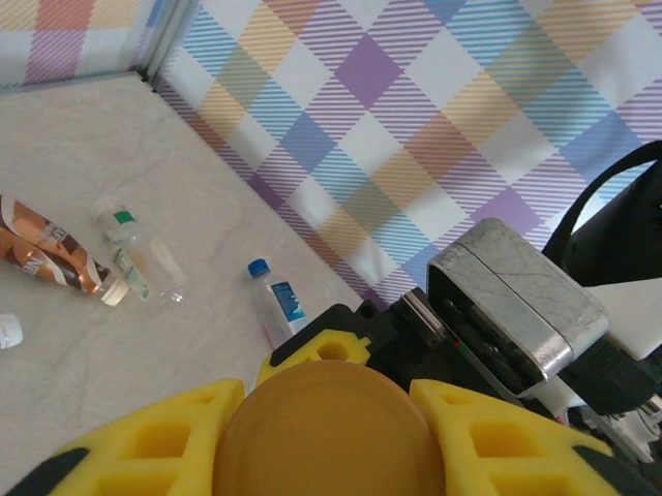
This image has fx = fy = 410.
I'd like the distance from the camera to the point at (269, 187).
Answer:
86.6 centimetres
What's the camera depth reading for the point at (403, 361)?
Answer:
18.0 centimetres
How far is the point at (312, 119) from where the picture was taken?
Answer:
76.1 centimetres
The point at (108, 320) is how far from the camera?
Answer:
48.2 centimetres
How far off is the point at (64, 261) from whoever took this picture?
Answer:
44.3 centimetres
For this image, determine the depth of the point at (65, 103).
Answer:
62.4 centimetres
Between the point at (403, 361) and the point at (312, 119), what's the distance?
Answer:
65.4 centimetres
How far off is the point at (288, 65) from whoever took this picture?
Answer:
73.1 centimetres
